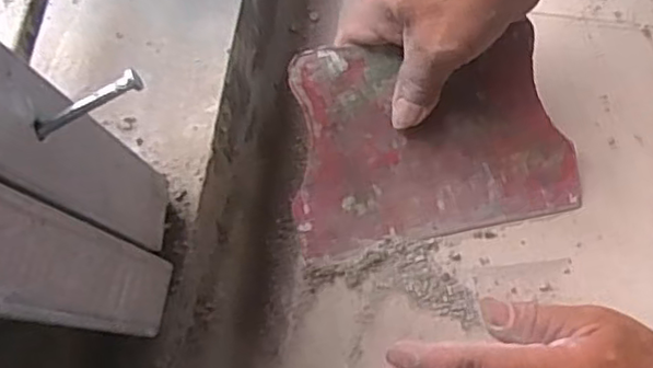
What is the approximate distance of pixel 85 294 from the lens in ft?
0.88

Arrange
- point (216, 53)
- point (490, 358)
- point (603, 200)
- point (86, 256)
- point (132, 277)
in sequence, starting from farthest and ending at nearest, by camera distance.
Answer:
1. point (603, 200)
2. point (216, 53)
3. point (490, 358)
4. point (132, 277)
5. point (86, 256)

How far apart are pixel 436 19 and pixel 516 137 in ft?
0.35

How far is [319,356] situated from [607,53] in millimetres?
272

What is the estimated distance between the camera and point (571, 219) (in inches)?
16.71

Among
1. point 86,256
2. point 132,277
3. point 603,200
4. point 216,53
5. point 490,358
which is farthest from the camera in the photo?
point 603,200

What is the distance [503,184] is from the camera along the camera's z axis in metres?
0.42

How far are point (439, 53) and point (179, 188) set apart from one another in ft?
0.48

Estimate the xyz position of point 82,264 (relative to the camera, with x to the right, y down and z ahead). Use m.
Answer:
(-0.084, 0.027, 0.261)

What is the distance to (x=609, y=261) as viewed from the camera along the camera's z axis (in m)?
0.41

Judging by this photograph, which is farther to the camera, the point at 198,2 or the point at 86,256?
the point at 198,2

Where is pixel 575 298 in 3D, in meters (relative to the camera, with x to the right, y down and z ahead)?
(0.151, 0.069, 0.412)

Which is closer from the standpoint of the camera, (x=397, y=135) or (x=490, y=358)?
(x=490, y=358)

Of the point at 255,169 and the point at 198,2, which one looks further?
the point at 255,169

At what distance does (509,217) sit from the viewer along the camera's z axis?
0.43 m

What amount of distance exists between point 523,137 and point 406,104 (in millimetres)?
79

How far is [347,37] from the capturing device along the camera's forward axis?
0.38m

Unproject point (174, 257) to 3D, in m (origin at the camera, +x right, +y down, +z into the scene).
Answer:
(-0.072, 0.035, 0.353)

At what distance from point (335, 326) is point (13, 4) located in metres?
0.24

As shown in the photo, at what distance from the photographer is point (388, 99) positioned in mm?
395

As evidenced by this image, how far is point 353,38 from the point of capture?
0.38 m

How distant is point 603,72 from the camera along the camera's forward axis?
44.6cm

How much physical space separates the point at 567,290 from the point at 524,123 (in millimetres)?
105
